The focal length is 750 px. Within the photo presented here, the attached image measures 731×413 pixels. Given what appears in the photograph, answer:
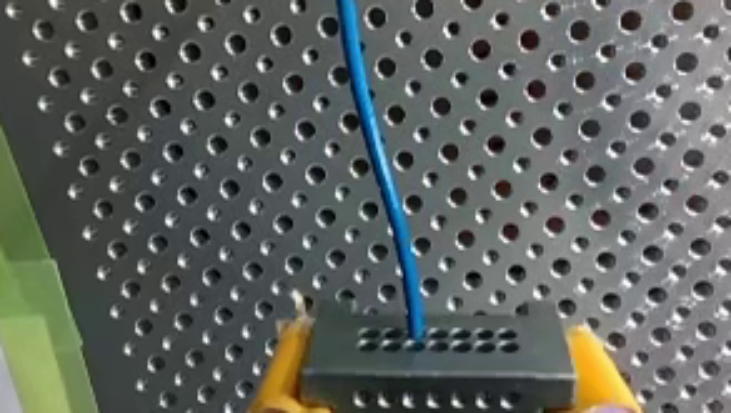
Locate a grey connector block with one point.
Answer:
(439,369)

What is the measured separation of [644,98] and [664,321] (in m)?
0.10

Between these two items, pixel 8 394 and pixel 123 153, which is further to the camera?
pixel 8 394

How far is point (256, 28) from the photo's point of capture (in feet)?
1.05

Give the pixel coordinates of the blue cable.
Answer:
(374,131)

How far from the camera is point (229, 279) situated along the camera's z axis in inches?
14.07

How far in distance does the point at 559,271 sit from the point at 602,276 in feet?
0.06

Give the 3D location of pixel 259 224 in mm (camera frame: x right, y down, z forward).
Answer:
(-48, 8, 347)

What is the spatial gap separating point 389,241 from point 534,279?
0.07m

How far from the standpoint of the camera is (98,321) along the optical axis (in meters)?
0.38

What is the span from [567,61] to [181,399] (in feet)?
0.80

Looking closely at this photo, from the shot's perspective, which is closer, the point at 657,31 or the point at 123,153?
the point at 657,31

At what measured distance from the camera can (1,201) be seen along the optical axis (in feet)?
1.19

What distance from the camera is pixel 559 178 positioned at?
1.050 feet

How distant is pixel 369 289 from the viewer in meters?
0.35

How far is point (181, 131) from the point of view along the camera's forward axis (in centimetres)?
33.9

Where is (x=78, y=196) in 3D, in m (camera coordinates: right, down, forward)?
(-0.130, -0.004, 0.358)

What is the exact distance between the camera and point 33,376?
39.0 centimetres
